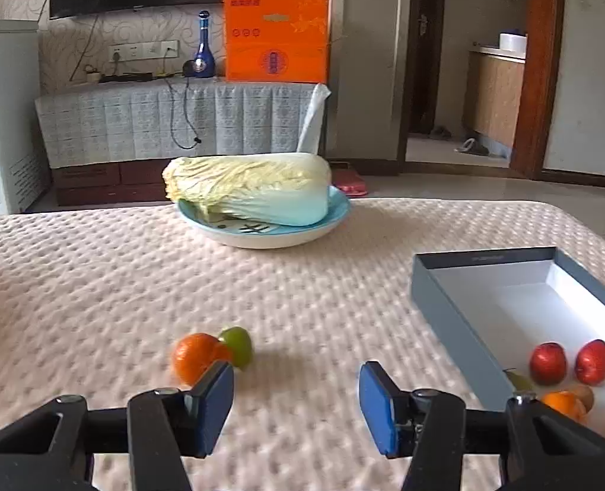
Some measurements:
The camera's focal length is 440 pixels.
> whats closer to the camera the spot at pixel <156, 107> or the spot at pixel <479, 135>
the spot at pixel <156, 107>
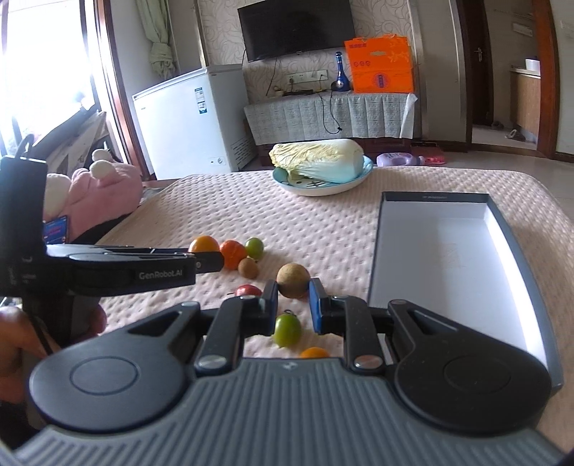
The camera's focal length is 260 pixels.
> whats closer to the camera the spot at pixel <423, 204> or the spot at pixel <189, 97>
the spot at pixel <423, 204>
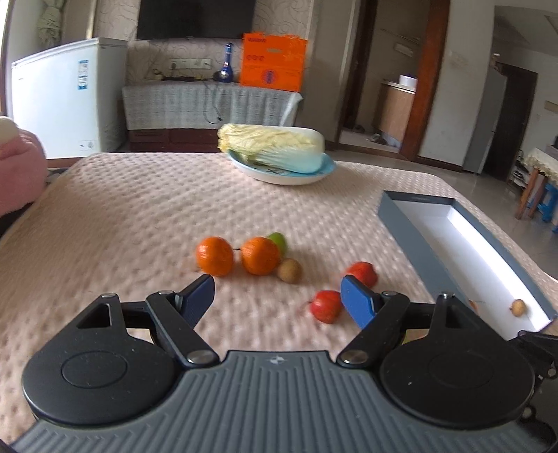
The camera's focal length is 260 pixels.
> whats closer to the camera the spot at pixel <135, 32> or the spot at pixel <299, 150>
the spot at pixel <299, 150>
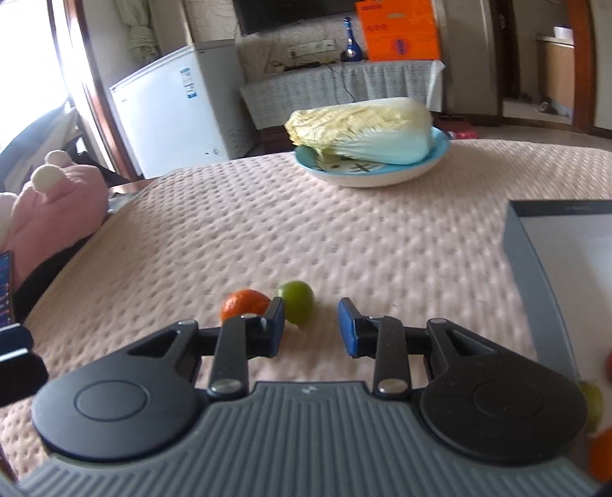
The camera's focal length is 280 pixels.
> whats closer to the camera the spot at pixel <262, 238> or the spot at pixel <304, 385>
the spot at pixel <304, 385>
